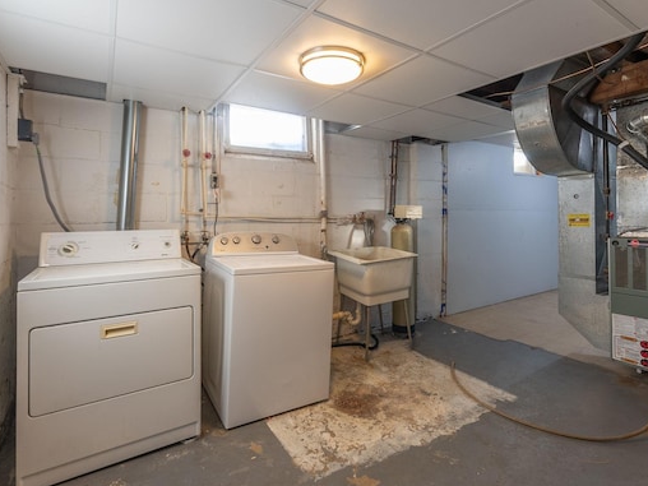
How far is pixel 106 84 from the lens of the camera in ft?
7.49

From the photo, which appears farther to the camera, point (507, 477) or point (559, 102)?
point (559, 102)

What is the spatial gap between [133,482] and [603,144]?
3.85m

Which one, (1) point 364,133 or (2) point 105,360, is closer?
(2) point 105,360

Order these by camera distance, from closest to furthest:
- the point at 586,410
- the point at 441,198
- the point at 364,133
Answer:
the point at 586,410
the point at 364,133
the point at 441,198

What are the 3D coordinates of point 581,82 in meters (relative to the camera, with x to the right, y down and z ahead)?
(1.55, -0.97, 2.13)

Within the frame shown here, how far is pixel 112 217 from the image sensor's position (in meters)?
2.56

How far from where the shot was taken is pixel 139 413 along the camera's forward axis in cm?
182

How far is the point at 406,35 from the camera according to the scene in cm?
167

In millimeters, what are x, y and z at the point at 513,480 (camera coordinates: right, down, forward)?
(880, 1101, 1611)

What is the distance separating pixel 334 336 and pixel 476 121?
234 centimetres

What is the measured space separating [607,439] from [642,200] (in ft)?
5.66

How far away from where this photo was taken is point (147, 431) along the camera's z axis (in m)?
1.84

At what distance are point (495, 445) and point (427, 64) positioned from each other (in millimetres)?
2098

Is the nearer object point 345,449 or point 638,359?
point 345,449

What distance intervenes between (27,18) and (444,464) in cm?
274

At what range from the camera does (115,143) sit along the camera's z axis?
2.55 m

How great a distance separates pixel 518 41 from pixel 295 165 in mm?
1963

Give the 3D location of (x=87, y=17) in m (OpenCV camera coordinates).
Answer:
(-0.98, -0.94, 1.53)

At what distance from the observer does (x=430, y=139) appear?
386 centimetres

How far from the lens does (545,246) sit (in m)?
5.63

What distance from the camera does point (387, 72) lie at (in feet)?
6.82

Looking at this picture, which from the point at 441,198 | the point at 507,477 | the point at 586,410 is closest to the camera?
the point at 507,477
